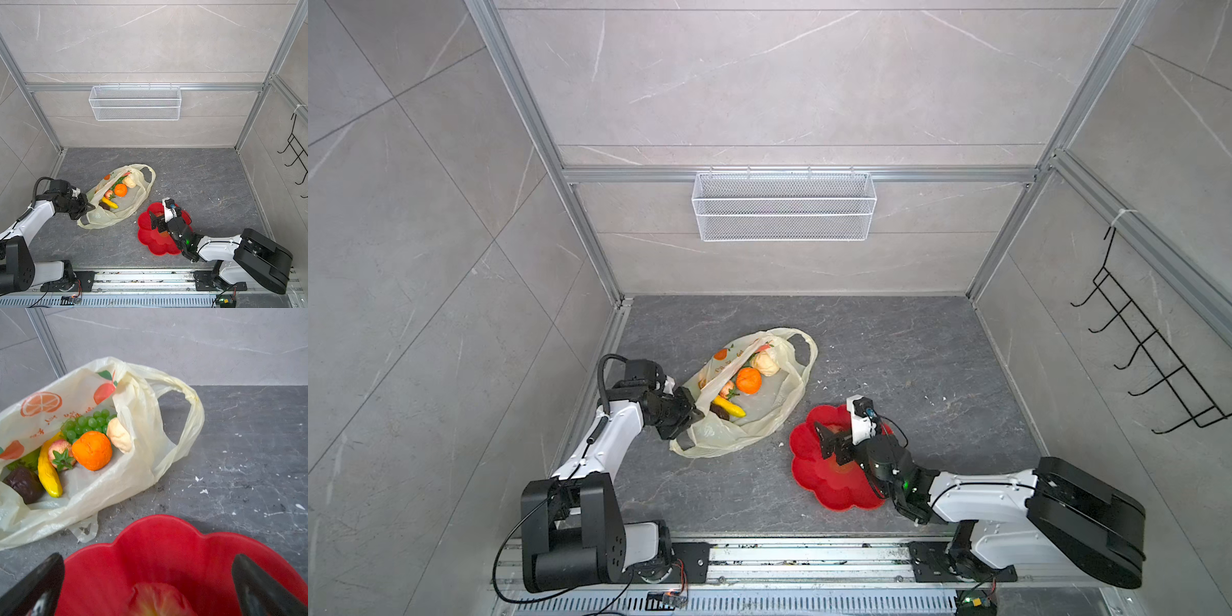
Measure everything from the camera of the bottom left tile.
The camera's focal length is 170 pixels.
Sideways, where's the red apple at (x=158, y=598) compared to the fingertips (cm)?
Should be 1.1cm right.
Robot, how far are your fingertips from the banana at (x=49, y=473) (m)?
Roughly 0.268m.
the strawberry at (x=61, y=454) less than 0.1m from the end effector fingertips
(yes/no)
No
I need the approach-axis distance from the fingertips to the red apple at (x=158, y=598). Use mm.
31mm.
